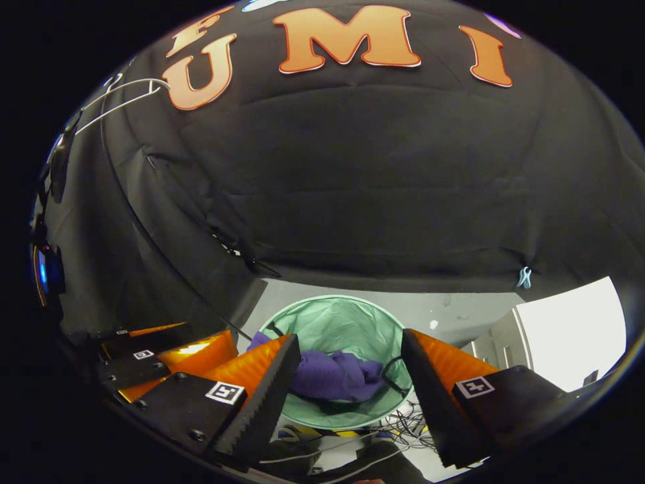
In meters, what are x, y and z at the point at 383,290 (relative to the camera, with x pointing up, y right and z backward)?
(-0.277, 0.308, -1.032)

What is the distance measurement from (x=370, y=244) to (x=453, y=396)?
806 mm

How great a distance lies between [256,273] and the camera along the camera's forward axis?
3.983 ft

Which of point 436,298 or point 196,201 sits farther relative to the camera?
point 436,298

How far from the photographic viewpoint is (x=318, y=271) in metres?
1.086

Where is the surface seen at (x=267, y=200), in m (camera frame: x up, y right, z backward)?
(0.167, -0.198, -0.743)

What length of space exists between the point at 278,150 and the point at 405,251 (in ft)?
2.158

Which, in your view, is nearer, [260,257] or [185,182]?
[185,182]

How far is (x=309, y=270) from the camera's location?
3.580ft

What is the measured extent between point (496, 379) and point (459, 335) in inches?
40.47

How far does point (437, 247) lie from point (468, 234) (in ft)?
0.495

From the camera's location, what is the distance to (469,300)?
921 millimetres

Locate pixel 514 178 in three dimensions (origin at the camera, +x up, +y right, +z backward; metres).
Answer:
(0.257, 0.645, -0.480)

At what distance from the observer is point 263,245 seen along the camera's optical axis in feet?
3.163

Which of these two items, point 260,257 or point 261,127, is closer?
point 261,127

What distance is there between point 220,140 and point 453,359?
757 mm

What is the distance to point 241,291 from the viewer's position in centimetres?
117.1

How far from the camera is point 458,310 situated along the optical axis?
0.892 meters

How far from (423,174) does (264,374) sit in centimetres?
65.7

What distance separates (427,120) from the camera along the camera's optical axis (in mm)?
432

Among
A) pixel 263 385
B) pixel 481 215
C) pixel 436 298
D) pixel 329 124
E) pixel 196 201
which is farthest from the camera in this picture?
pixel 436 298

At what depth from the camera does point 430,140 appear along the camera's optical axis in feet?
1.554

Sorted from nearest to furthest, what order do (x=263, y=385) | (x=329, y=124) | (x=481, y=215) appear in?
(x=263, y=385), (x=329, y=124), (x=481, y=215)
